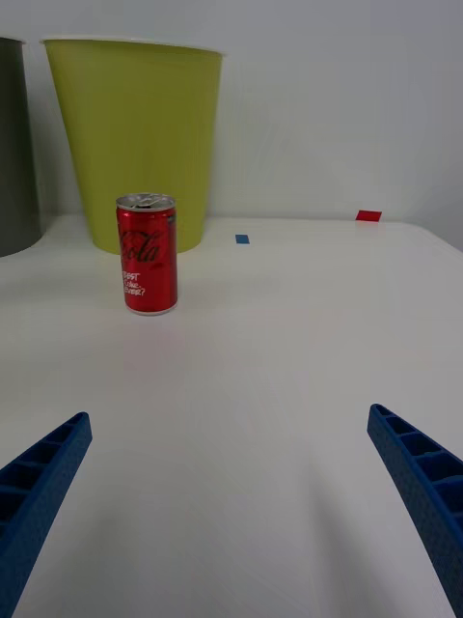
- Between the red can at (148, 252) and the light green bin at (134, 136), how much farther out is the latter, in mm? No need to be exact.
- 75 mm
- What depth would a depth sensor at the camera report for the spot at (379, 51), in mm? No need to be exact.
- 537 mm
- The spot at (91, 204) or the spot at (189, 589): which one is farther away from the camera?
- the spot at (91, 204)
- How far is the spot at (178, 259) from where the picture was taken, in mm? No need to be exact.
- 488 mm
